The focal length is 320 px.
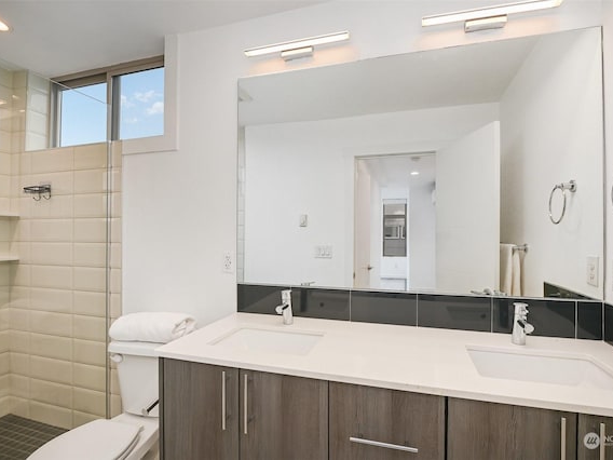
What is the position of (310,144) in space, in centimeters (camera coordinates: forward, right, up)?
(170, 2, 46)

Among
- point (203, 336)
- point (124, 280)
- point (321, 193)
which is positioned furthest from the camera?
point (124, 280)

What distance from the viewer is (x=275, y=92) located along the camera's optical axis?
5.64 feet

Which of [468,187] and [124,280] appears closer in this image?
[468,187]

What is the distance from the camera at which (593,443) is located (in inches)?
30.4

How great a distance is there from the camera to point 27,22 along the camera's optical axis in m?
1.77

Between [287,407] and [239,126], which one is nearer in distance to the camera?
[287,407]

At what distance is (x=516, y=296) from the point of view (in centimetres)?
134

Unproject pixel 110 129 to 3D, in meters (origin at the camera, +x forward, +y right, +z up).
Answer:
(2.14, -1.28, 0.66)

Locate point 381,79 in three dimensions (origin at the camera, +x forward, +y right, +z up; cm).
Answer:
(153, 37, 73)

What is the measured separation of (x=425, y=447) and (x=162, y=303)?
5.21 feet

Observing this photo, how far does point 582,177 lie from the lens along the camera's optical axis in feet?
4.06

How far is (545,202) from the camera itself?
51.6 inches

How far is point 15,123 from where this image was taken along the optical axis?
79.4 inches

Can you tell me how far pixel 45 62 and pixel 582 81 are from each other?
301 centimetres

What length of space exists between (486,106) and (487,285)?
802 millimetres

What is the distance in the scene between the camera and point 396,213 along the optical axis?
1.56 m

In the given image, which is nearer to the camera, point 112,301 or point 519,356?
point 519,356

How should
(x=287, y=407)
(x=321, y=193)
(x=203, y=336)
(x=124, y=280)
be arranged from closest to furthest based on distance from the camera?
(x=287, y=407) → (x=203, y=336) → (x=321, y=193) → (x=124, y=280)

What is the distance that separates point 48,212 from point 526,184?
8.78 ft

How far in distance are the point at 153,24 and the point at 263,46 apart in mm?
642

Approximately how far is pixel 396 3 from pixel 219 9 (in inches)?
34.7

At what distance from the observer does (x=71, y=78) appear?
2.34m
